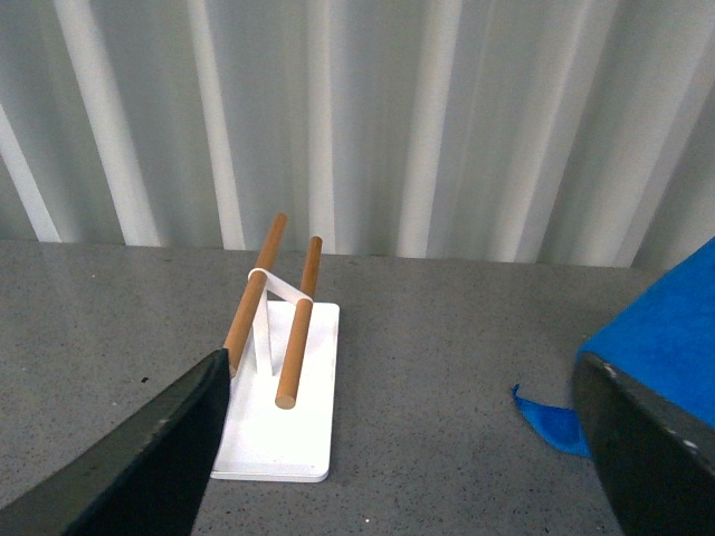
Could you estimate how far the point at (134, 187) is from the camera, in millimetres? Depth: 648mm.
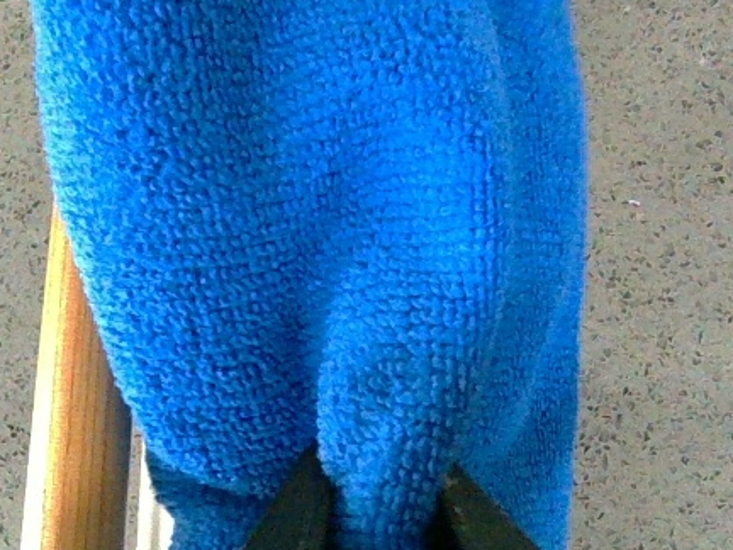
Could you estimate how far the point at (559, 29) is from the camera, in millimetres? Depth: 142mm.
